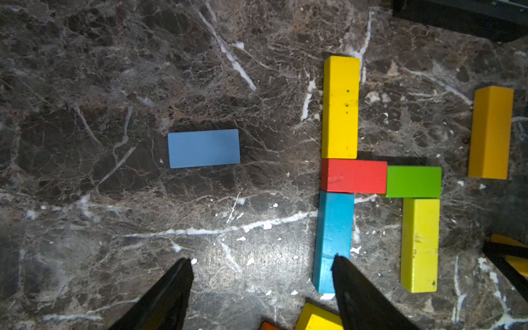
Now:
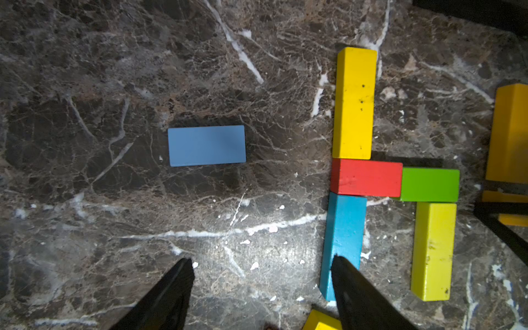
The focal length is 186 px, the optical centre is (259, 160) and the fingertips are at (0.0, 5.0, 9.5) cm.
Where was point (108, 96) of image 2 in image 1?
[113, 104]
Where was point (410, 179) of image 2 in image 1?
[395, 177]
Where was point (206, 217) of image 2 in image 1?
[204, 216]
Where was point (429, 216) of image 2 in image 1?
[414, 211]
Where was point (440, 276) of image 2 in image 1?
[426, 269]
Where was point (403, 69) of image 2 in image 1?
[385, 74]
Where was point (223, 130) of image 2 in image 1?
[219, 134]
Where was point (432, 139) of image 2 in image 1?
[415, 139]
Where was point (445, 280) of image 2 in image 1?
[432, 273]
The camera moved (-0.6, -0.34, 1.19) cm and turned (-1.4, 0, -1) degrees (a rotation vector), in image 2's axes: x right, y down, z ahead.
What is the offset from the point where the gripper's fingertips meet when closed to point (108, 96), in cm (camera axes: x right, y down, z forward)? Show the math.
In image 1: (113, 104)
Lens distortion: small
Without the rotation = (113, 104) rotated by (1.4, 0, 1) degrees = (113, 96)
Shift in x = 113 - 108 = 5 px, too small to triangulate
Depth: about 15.3 cm
Right of the camera: about -12.5 cm
Down from the camera: about -5.0 cm
Offset = (right, down, depth) - fingertips = (-12.5, -5.0, 15.3) - (0.0, 5.0, 9.5) = (-12.5, -10.0, 5.8) cm
Would the fingertips close on that exact spot? no
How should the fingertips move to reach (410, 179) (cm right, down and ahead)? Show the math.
In image 1: (395, 177)
Lens distortion: small
Without the rotation = (395, 177) rotated by (1.4, 0, 1) degrees = (394, 175)
Shift in x = 394 - 410 = -16 px
Pixels from centre = 394 - 259 = 135 px
Depth = (focal length * move right - pixels from centre * move ahead) / shift = (186 * (-0.6) - 135 * 1.19) / (-16) = (-111.6 - 160.65) / (-16) = -272.25 / (-16) = 17.0 cm
Right of the camera = (x - centre x) * depth / focal length = (410 - 259) * 17.0 / 186 = 13.8 cm
Down from the camera = (y - centre y) * depth / focal length = (179 - 160) * 17.0 / 186 = 1.7 cm
Offset = (right, down, depth) - fingertips = (13.8, 1.7, 17.0) - (0.0, 5.0, 9.5) = (13.8, -3.3, 7.5) cm
Would the fingertips close on that exact spot? no
